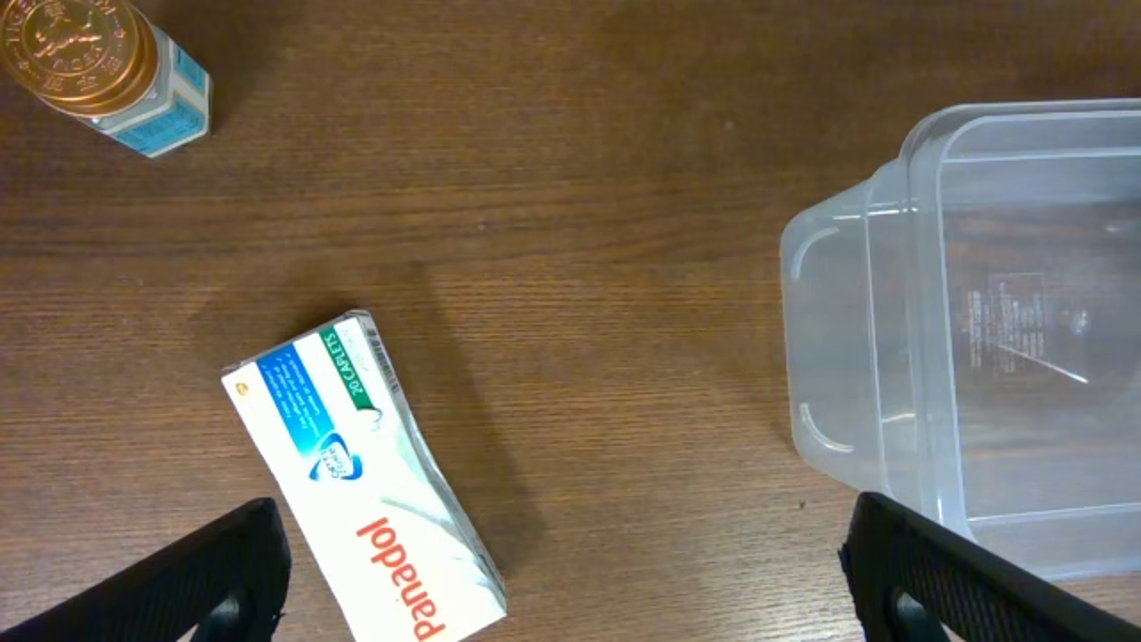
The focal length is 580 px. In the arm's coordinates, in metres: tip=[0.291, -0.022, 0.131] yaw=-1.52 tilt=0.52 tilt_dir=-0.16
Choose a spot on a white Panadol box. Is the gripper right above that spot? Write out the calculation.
White Panadol box: pixel (314, 391)
Where the gripper would land: (527, 423)
Error right in the image ≈ -0.072 m
Error up in the image ≈ 0.016 m
Image right, in the arm's axes = (cos(yaw), sin(yaw)) = (cos(-1.52), sin(-1.52)) = (0.051, -0.999)
Image up, in the arm's axes = (-sin(yaw), cos(yaw)) = (0.999, 0.051)
Move = error right * image right + error up * image up = -0.072 * (0.051, -0.999) + 0.016 * (0.999, 0.051) = (0.012, 0.073) m
Goal = tip + move = (0.291, -0.022) + (0.012, 0.073) = (0.303, 0.051) m
Distance to move = sqrt(0.012^2 + 0.073^2) = 0.074 m
Lined up (within 0.02 m)? 0.074 >= 0.02, so no
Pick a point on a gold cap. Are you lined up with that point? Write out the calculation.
Gold cap: pixel (81, 47)
Where the gripper would land: (527, 423)
Error right in the image ≈ -0.136 m
Error up in the image ≈ 0.118 m
Image right, in the arm's axes = (cos(yaw), sin(yaw)) = (cos(-1.52), sin(-1.52)) = (0.051, -0.999)
Image up, in the arm's axes = (-sin(yaw), cos(yaw)) = (0.999, 0.051)
Move = error right * image right + error up * image up = -0.136 * (0.051, -0.999) + 0.118 * (0.999, 0.051) = (0.111, 0.142) m
Goal = tip + move = (0.291, -0.022) + (0.111, 0.142) = (0.402, 0.120) m
Distance to move = sqrt(0.111^2 + 0.142^2) = 0.180 m
Lined up (within 0.02 m)? 0.180 >= 0.02, so no
